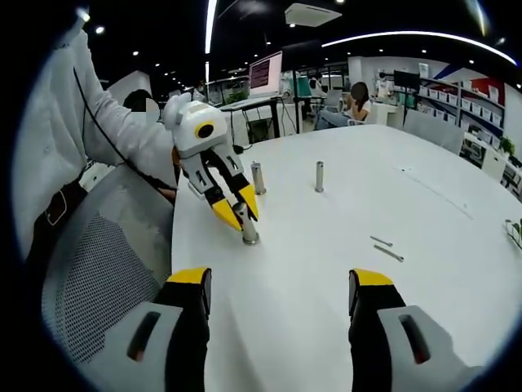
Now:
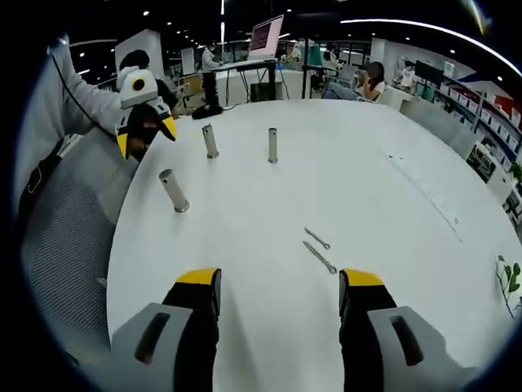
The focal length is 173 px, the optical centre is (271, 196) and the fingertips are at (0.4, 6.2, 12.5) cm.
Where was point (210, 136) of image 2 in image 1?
[259, 174]
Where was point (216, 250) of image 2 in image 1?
[300, 275]
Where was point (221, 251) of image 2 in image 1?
[305, 276]
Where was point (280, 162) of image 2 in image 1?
[326, 190]
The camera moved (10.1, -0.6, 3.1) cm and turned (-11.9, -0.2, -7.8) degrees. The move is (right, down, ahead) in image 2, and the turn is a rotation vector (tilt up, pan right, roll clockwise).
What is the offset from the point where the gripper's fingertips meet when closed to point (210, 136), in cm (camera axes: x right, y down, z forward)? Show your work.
Match in image 1: (259, 174)
Lens distortion: too large to triangulate
Depth by eye ≈ 28.9 cm
Right of the camera ≈ -11.2 cm
Down from the camera ≈ -11.0 cm
From the fingertips = (right, down, depth) − fingertips = (-11.2, -11.0, 28.9) − (0.4, 6.2, 12.5) = (-11.6, -17.2, 16.4) cm
Between the fingers? no
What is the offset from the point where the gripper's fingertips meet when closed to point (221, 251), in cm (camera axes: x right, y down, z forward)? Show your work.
Match in image 1: (305, 276)
Lens distortion: too large to triangulate
Depth by eye ≈ 18.5 cm
Right of the camera ≈ -5.8 cm
Down from the camera ≈ 6.4 cm
From the fingertips = (right, down, depth) − fingertips = (-5.8, 6.4, 18.5) − (0.4, 6.2, 12.5) = (-6.2, 0.2, 6.0) cm
Between the fingers? no
